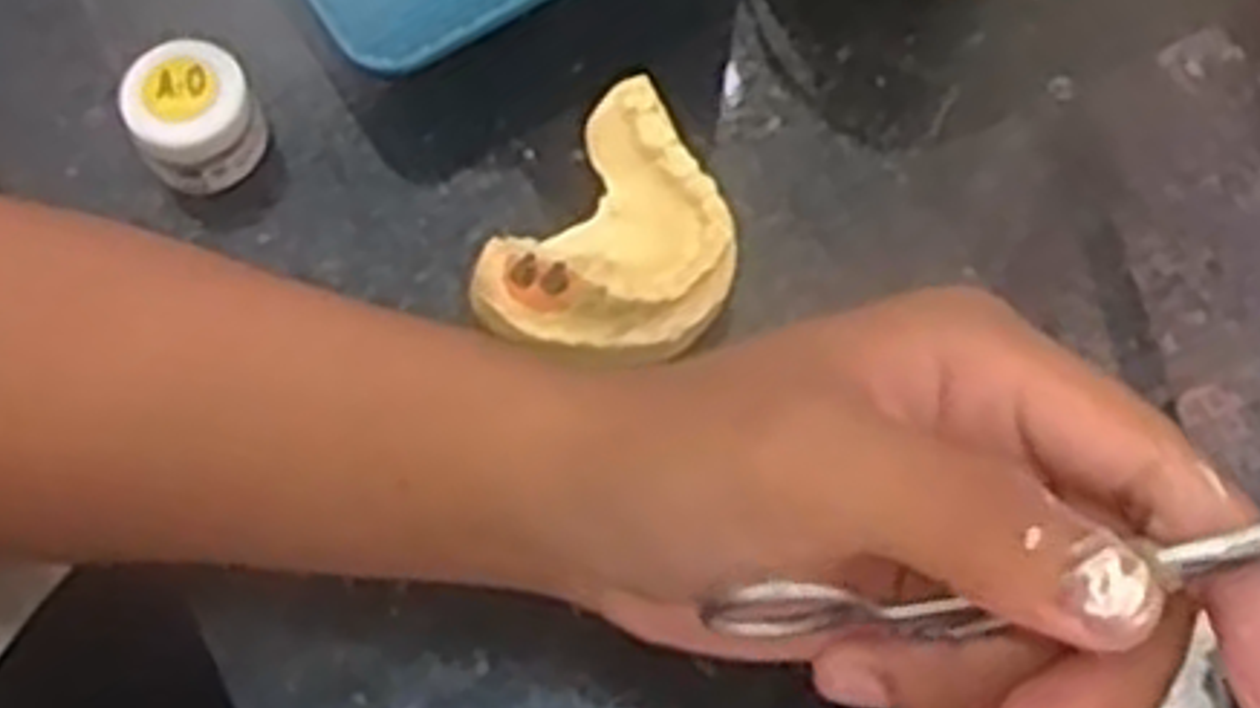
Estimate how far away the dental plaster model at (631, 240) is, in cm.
42.3
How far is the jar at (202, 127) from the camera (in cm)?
44.4
